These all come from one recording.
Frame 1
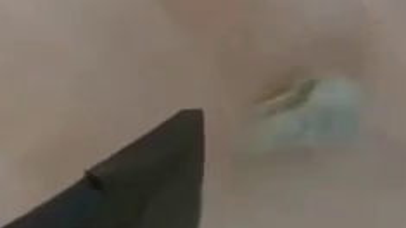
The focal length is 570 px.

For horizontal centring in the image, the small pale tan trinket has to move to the left.
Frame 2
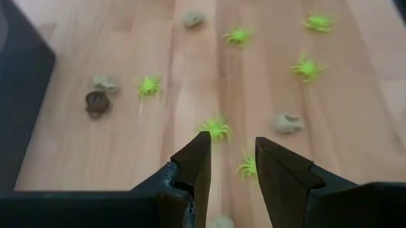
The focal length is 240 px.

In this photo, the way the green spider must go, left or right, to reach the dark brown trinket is left.
